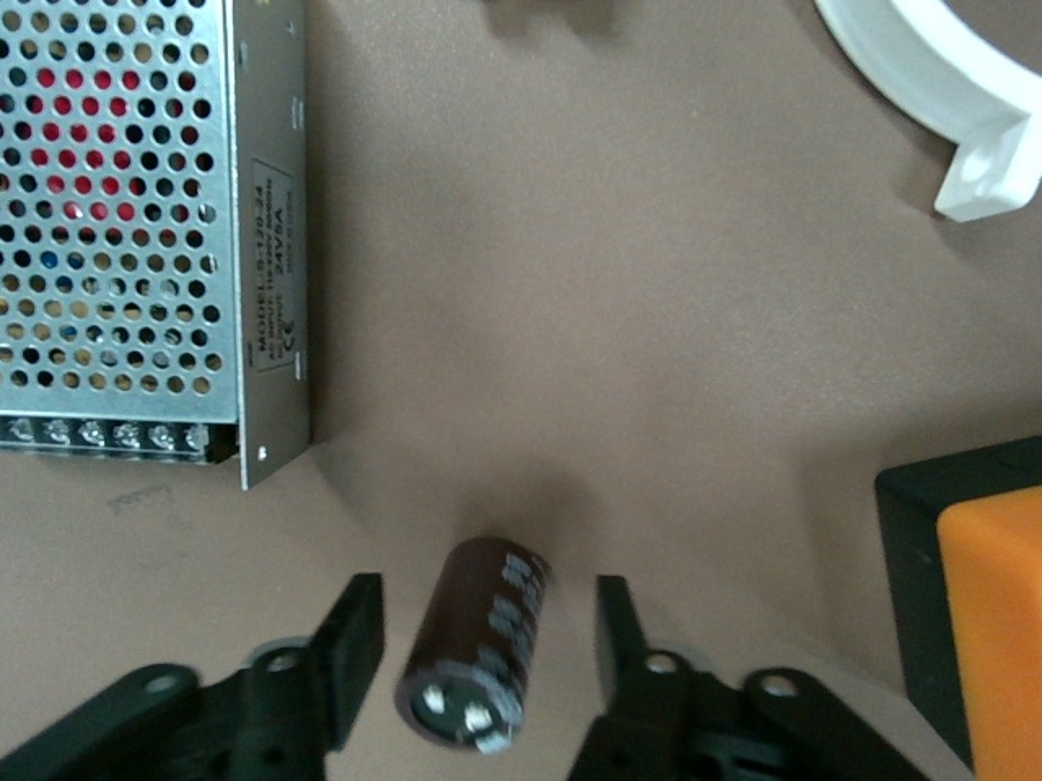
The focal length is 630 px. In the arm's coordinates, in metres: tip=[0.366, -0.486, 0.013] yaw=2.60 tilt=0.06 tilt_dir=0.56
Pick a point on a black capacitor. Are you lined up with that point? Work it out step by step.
Black capacitor: pixel (464, 679)
Spot straight below the gripper: (486, 635)
Gap right in the image ≈ -0.001 m
Gap up in the image ≈ 0.013 m, after correcting for the viewing angle (in raw pixels, the point is below the landing spot)
Image right, in the arm's axes = (cos(yaw), sin(yaw)) = (cos(2.60), sin(2.60)) = (-0.857, 0.516)
Image up, in the arm's axes = (-sin(yaw), cos(yaw)) = (-0.516, -0.857)
Move = gap right × image right + gap up × image up = -0.001 × (-0.857, 0.516) + 0.013 × (-0.516, -0.857) = (-0.006, -0.012) m
New position = tip + move = (0.366, -0.486) + (-0.006, -0.012) = (0.360, -0.498) m
Distance to move = √((-0.006)² + (-0.012)²) = 0.013 m
Lined up (within 0.02 m)? 0.013 < 0.02, so yes
